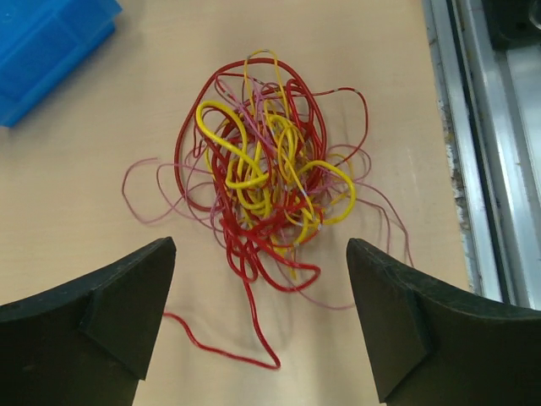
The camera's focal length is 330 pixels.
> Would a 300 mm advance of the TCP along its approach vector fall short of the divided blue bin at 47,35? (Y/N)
N
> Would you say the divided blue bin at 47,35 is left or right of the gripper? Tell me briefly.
Left, no doubt.
